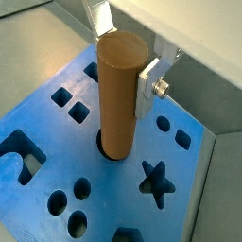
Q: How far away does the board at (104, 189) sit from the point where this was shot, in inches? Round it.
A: 6 inches
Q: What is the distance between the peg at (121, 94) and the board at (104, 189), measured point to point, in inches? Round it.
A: 3 inches
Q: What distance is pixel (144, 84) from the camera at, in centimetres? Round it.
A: 11 centimetres
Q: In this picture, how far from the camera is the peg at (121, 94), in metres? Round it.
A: 0.12 metres
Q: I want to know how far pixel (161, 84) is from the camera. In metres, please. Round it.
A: 0.11 metres
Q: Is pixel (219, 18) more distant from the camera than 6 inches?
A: No
